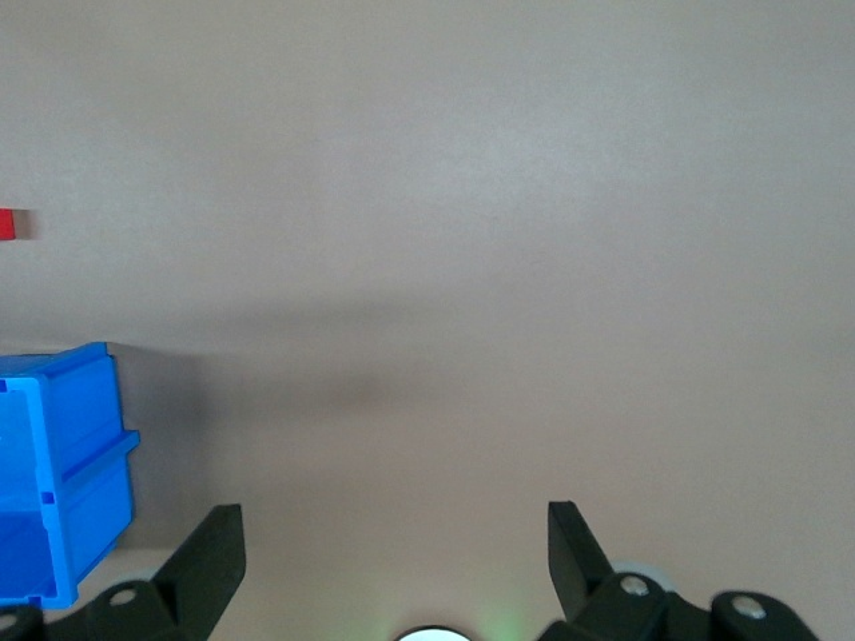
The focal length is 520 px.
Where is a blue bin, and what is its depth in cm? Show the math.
Location: (67, 506)
Opposite edges: (69, 351), (69, 605)
Apparent size = 605 - 351 = 254 px
Physical size ~ 26.3 cm
Depth = focal length * physical size / apparent size = 520 * 26.3 / 254 = 53.8 cm
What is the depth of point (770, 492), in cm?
66.5
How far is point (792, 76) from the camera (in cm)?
56.7
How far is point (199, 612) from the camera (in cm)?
12.0
